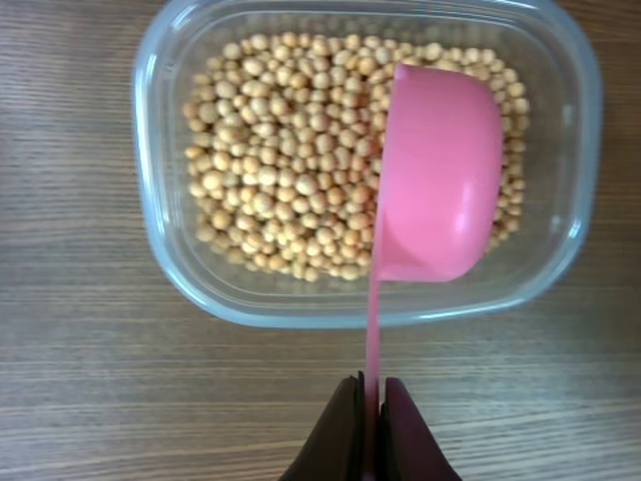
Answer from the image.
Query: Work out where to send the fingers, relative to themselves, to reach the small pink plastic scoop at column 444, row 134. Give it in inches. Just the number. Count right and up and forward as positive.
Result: (0.7, 1.9, 1.8)
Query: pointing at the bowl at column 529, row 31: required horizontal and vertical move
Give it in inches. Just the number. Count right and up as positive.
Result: (2.2, 3.0)
